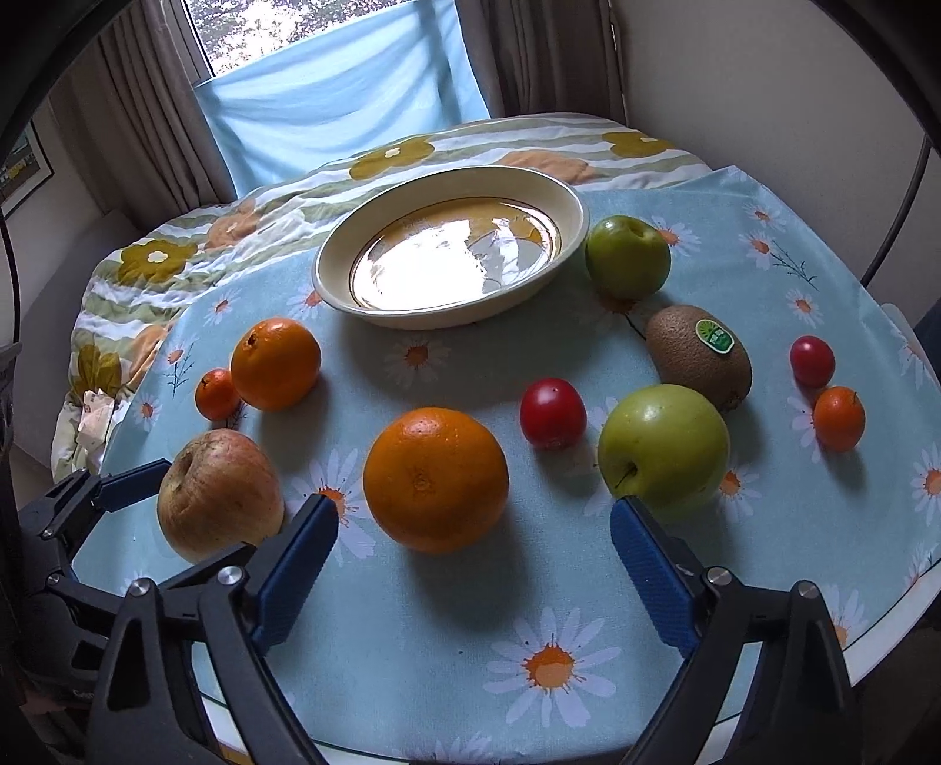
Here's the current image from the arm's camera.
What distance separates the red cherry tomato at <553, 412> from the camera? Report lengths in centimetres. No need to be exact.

around 15cm

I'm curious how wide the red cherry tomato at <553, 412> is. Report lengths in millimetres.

around 29mm

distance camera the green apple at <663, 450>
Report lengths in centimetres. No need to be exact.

around 11cm

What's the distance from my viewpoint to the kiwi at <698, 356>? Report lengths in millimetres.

around 138mm

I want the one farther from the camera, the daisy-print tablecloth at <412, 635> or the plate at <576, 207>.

the plate

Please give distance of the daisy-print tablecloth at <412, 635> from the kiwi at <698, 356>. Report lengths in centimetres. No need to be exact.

around 18cm

